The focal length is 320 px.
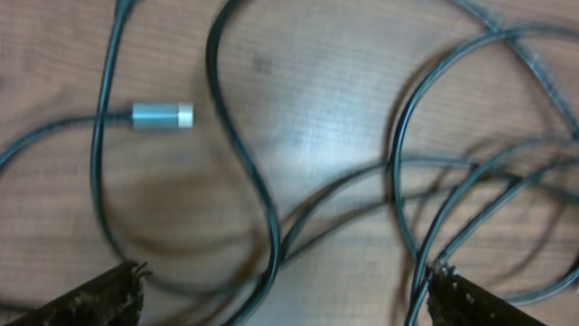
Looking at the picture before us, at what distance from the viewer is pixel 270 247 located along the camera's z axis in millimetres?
168

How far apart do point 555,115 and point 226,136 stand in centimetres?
18.8

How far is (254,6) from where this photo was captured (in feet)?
0.55

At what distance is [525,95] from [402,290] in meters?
0.13

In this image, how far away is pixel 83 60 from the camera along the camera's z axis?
0.529 ft

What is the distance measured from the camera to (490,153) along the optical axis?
183mm

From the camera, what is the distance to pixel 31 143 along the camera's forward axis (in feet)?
0.53

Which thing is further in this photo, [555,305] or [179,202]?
[555,305]

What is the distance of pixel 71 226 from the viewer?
0.16m

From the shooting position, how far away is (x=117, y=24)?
162 mm

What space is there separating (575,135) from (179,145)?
0.23m

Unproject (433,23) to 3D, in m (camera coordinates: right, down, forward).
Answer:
(0.078, -0.076, 0.176)

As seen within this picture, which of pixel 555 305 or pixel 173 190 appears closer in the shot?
pixel 173 190

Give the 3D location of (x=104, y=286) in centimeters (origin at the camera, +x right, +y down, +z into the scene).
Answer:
(-4.4, 2.9, 7.6)

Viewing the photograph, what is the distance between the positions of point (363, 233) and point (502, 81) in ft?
0.38

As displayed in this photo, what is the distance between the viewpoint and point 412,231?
7.08 inches

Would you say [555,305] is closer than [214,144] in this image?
No

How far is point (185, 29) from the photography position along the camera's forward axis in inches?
6.50

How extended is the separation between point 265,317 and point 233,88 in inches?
4.88

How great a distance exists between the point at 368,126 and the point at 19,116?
0.18 metres

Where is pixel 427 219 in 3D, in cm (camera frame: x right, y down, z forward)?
(7.7, 3.2, 18.1)
